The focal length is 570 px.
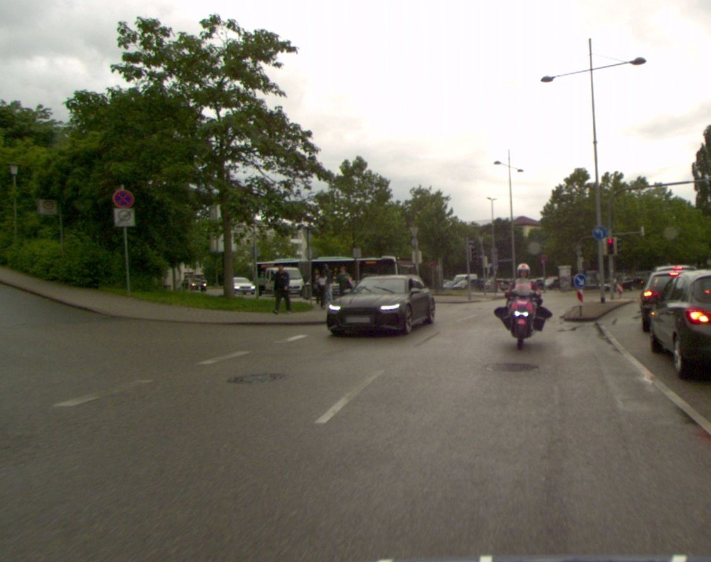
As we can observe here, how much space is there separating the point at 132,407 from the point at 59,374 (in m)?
3.49

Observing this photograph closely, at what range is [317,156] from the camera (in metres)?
24.8

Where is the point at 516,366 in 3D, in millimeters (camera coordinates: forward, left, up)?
(9517, -2845, -1477)

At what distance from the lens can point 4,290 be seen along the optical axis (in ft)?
77.7

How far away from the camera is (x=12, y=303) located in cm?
2053

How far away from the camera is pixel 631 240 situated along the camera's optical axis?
62.7 metres

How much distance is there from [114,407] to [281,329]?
9.22 m

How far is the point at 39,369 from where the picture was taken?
37.0 feet

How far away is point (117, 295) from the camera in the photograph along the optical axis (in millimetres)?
22464

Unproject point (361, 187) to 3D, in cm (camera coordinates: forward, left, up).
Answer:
(4038, -100, 646)

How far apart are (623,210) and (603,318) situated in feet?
174

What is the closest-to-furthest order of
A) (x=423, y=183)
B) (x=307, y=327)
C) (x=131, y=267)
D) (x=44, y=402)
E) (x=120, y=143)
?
(x=44, y=402), (x=307, y=327), (x=120, y=143), (x=131, y=267), (x=423, y=183)

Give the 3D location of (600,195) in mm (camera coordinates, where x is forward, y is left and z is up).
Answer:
(60439, -28249, 9766)

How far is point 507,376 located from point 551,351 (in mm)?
2625

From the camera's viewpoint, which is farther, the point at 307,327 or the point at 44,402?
the point at 307,327

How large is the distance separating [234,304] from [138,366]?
1084 cm

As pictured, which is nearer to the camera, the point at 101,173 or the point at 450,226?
the point at 101,173

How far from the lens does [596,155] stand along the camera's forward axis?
75.7 feet

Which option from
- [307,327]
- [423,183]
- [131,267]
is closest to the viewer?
[307,327]

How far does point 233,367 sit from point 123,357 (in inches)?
110

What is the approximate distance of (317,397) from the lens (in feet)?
25.8

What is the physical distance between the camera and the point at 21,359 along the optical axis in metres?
12.4
